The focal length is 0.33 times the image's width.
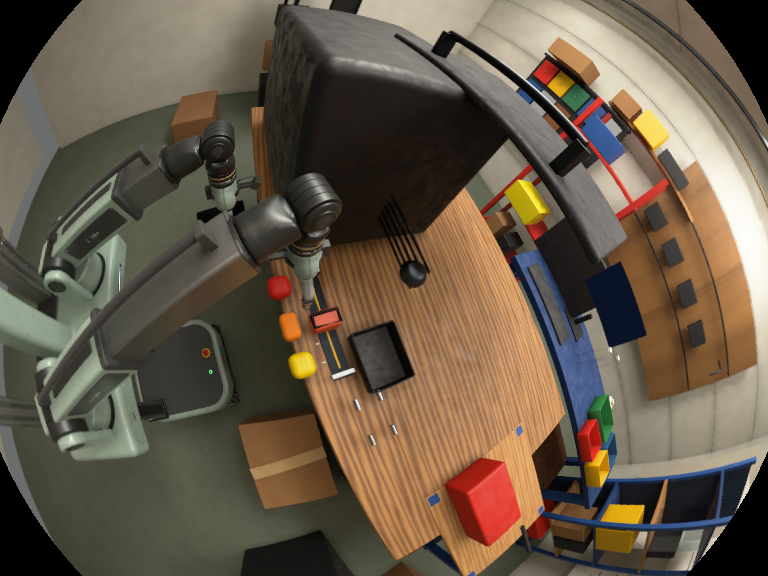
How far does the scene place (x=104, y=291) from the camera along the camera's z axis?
1.146 feet

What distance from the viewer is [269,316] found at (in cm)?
145.4

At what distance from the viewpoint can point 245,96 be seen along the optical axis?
215.3 cm

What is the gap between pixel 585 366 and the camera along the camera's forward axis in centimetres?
117.1

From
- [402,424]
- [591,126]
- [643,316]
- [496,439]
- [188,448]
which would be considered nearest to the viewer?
[402,424]

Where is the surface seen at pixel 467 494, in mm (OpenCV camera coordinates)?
(243, 602, 531)

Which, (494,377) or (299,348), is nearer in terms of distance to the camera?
(299,348)

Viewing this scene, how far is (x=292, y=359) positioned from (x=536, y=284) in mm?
1234

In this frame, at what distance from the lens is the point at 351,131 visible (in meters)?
0.397

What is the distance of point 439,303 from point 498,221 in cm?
167.0

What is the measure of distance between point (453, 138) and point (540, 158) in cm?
24.6

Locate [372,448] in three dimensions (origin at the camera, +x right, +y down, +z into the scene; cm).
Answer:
(-3.3, 46.2, 62.2)

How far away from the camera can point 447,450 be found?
692mm

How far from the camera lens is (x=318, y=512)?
1064 millimetres

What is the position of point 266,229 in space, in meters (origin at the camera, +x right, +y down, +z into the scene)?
(-0.132, -0.066, 0.256)

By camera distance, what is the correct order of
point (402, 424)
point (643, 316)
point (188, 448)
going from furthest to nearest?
point (643, 316)
point (188, 448)
point (402, 424)

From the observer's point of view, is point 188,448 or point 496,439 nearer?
point 496,439

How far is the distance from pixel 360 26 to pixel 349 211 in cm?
58.2

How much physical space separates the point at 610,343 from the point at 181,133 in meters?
3.543

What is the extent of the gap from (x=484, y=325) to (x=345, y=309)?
1.827 ft

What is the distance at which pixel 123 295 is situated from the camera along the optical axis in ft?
0.556

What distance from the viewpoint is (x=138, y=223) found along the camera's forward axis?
1.245 m

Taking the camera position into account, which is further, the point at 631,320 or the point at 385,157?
the point at 631,320
